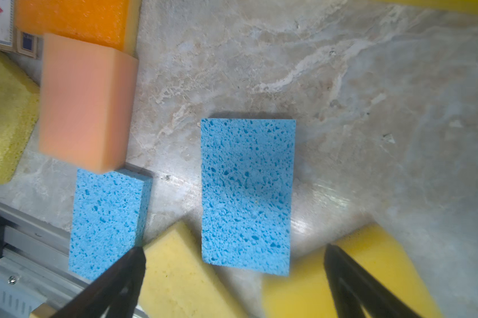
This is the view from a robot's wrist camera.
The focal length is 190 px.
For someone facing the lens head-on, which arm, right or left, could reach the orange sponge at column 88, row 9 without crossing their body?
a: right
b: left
a
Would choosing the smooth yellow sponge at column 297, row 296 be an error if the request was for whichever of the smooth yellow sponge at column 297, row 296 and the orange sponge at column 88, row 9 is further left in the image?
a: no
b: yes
b
